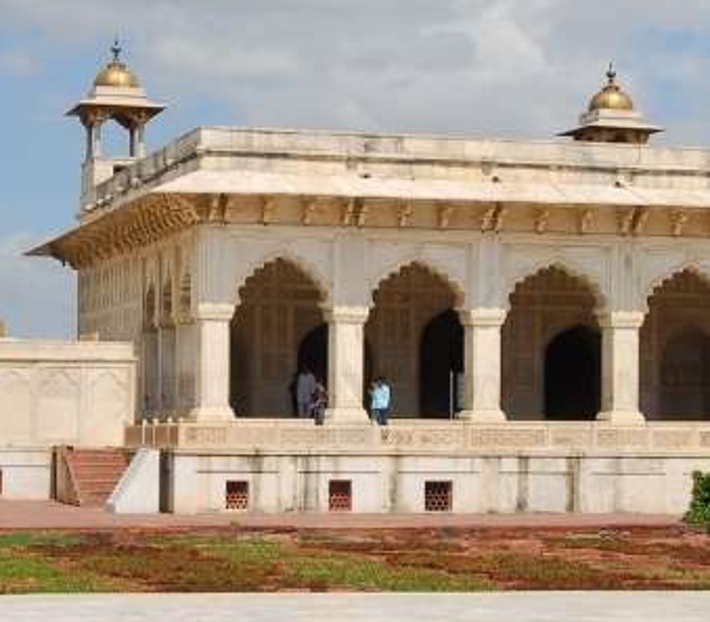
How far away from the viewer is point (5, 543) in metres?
20.6

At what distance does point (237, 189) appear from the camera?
1159 inches

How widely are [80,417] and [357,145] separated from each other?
239 inches

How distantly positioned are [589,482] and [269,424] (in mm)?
4917

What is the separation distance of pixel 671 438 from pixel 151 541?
1169cm

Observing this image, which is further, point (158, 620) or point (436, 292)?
point (436, 292)

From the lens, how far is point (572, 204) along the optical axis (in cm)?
3135

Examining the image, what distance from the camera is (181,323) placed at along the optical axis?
31073 millimetres

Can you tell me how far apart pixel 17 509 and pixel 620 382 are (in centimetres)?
1049

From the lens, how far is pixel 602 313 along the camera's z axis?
32.6 meters

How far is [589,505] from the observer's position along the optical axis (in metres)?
29.8

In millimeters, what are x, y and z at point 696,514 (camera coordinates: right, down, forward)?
(4203, 2514, 24955)

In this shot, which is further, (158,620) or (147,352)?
(147,352)

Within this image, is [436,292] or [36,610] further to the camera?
[436,292]

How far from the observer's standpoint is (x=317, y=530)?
23236 mm

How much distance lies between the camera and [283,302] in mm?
35367

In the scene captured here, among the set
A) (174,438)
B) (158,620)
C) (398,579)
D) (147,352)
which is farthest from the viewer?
(147,352)

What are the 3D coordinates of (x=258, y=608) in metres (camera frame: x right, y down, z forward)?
(-0.61, 1.90, 12.67)

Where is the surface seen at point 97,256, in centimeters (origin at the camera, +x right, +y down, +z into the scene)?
(-492, -104, 3786)

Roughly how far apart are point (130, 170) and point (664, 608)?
23.6 metres

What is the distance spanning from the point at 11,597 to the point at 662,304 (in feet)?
85.1

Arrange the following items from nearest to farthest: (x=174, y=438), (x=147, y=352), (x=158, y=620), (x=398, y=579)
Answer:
(x=158, y=620)
(x=398, y=579)
(x=174, y=438)
(x=147, y=352)

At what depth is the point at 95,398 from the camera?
31033 mm
